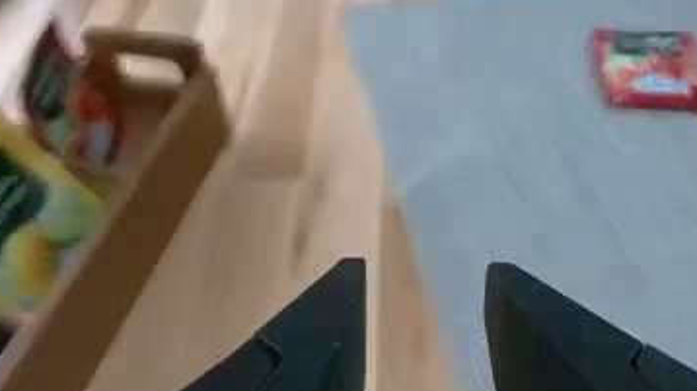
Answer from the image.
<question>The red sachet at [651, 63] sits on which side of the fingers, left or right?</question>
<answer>right</answer>
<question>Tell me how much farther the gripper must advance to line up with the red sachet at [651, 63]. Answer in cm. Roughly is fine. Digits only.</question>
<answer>31</answer>
